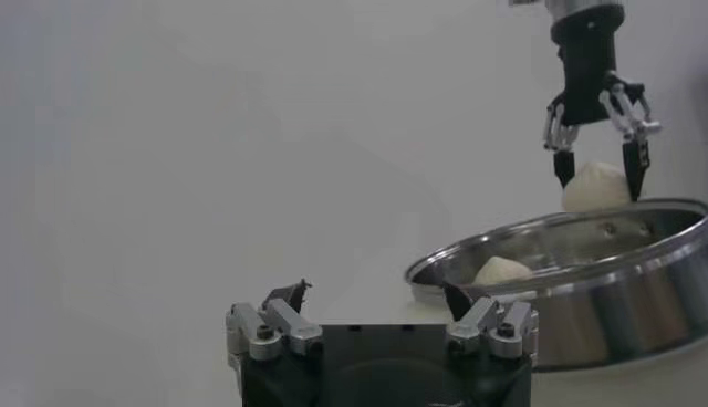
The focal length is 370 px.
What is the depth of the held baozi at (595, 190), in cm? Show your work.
Actual size ≈ 4.9 cm
Edge pixels: (592, 163), (597, 209)
Size in pixels = √((597 − 592)² + (209 − 163)²) = 46 px
Depth = focal length × actual size / size in pixels = 370 × 4.9 / 46 = 39.4 cm
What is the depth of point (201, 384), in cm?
64.4
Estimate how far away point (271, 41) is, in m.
0.651
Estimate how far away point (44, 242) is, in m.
0.600
